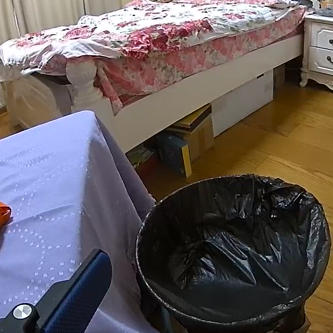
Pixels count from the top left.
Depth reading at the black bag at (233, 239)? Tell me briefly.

It's roughly 0.4 meters from the lens.

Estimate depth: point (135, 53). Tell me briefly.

About 0.8 meters from the camera.

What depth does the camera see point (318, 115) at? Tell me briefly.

I'd estimate 1.5 meters.

